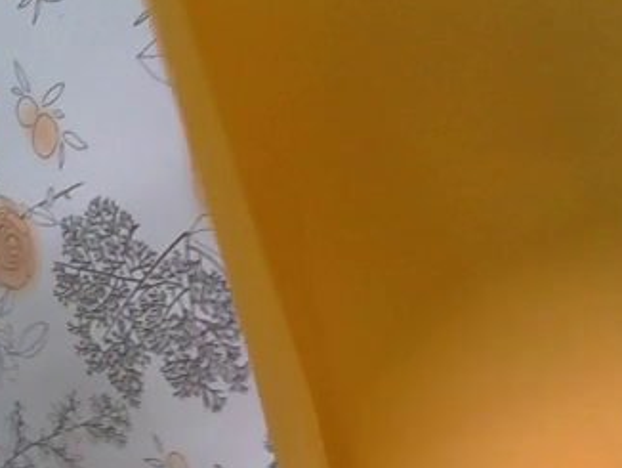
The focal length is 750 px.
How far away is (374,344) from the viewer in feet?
0.514

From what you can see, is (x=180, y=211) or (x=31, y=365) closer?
(x=180, y=211)

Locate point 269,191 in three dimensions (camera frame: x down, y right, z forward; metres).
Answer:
(-0.009, -0.009, 0.167)

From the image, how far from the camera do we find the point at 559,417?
0.458 feet

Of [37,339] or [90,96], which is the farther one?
[37,339]

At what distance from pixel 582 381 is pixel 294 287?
6.3 cm

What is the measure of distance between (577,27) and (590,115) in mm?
15

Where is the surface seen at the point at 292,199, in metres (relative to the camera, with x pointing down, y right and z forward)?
(-0.007, -0.004, 0.164)

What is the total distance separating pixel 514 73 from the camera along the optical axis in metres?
0.137

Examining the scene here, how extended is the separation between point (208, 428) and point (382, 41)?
0.364ft

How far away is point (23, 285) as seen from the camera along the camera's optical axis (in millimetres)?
239

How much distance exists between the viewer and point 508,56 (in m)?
0.138

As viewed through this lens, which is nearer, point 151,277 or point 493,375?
point 493,375

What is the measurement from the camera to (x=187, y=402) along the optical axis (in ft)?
0.664

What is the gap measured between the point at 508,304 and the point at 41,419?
0.564 ft

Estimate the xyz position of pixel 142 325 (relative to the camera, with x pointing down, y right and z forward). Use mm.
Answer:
(26, -48, 209)

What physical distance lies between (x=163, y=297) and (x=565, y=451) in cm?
11.2

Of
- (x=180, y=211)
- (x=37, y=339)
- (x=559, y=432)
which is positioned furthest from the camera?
(x=37, y=339)

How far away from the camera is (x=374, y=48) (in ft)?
0.497

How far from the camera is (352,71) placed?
0.155m

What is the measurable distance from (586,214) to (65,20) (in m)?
0.148

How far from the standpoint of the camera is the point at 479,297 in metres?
0.144

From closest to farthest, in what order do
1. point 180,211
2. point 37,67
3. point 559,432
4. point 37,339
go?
point 559,432
point 180,211
point 37,67
point 37,339
